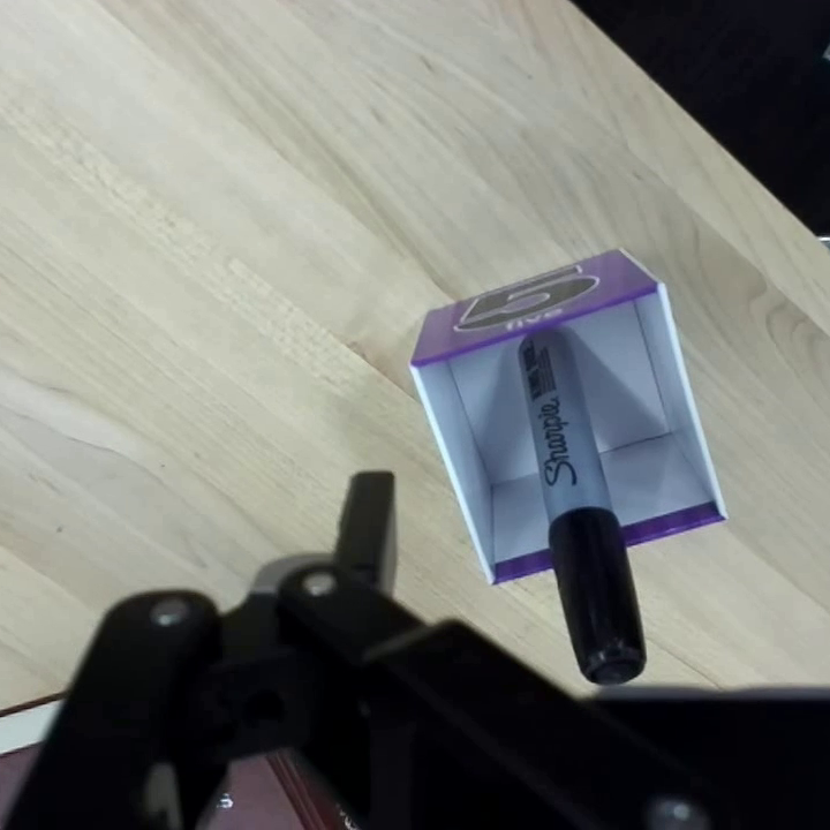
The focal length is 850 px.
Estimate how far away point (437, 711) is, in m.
0.085
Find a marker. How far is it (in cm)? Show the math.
Location: (587, 545)
Edge pixels: (547, 515), (610, 501)
Size in the image = √((610 − 547)² + (515 − 501)²) = 65 px
Actual size ≈ 2.0 cm
Depth = focal length × actual size / size in the image = 850 × 2.0 / 65 = 26.2 cm
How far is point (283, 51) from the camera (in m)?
0.305
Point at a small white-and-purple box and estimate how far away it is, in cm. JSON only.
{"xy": [597, 297], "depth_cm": 25.8}
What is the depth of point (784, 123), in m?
1.118
